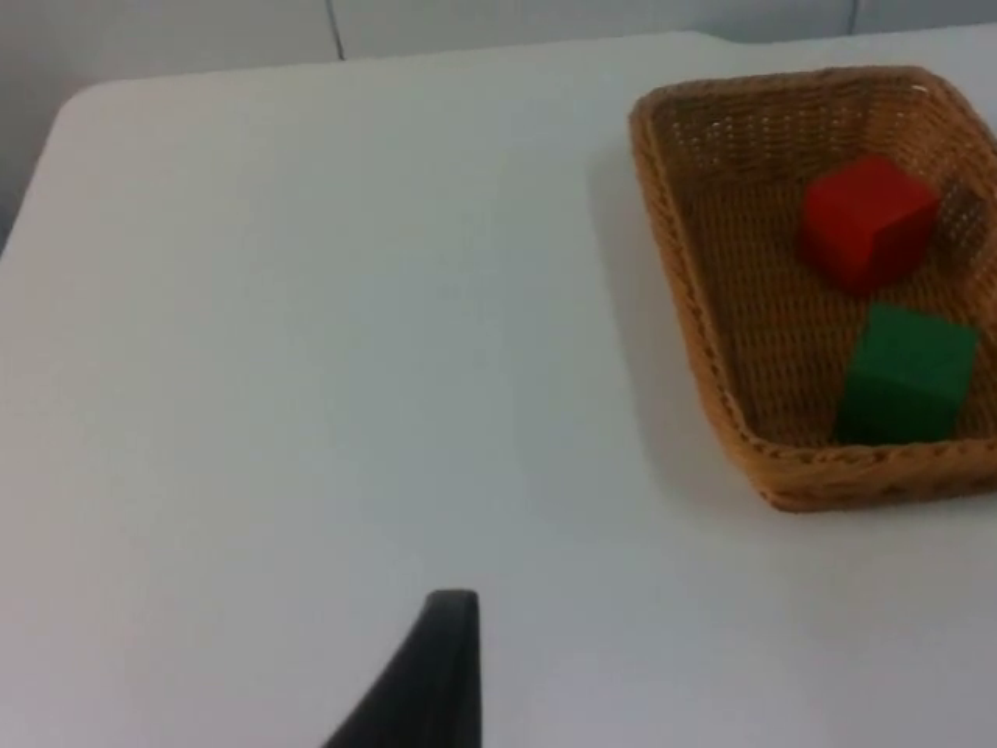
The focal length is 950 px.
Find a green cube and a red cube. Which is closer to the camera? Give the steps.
Green cube: pixel (908, 374), depth ≈ 42.7 cm
Red cube: pixel (870, 214), depth ≈ 50.2 cm
Compare the depths: 42.7 < 50.2
Answer: green cube
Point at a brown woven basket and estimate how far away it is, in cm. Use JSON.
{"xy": [728, 151], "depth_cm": 59.6}
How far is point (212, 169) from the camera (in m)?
0.660
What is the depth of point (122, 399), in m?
0.528
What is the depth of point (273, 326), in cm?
55.8
